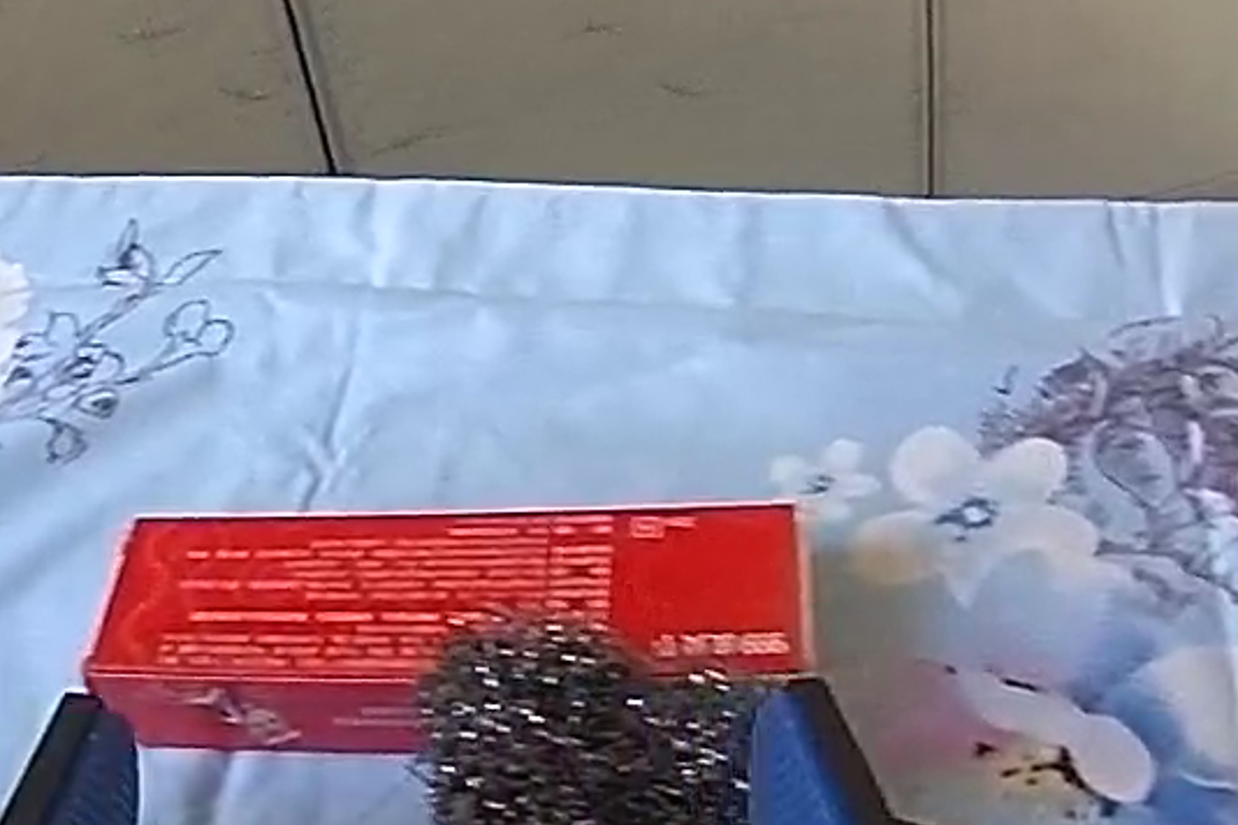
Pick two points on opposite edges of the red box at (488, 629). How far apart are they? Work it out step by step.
Physical span ≈ 13.7 cm
Edge pixels: (92, 639), (809, 622)
Span in the image = √((809 − 92)² + (639 − 622)²) = 717 px
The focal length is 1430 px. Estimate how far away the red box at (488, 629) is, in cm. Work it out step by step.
Distance from the camera = focal length × physical span / span in the image = 1430 × 13.7 / 717 = 27.3 cm
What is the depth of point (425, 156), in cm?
88.1
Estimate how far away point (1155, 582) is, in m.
0.261
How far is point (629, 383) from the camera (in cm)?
33.0
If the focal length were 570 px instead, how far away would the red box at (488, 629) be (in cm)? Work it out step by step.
Distance from the camera = focal length × physical span / span in the image = 570 × 13.7 / 717 = 10.9 cm
